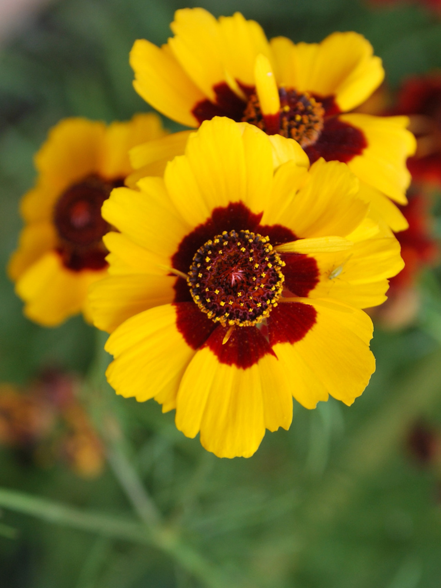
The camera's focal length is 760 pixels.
- width of the yellow petal with red base near (232, 404)? Reply in plain English.
- Something like 1.3 centimetres.
- Could you tell me the width of the flower disc floret near (236, 277)? Reply in plain English.
- About 1.1 centimetres.
- how wide would u say the coreopsis flower near (241, 284) is
Reply in plain English.
- About 3.5 centimetres across.
- I'd like the real length of the dark red flower center near (290, 120), please. Reply in plain English.
- I'd put the dark red flower center near (290, 120) at 2.1 centimetres.
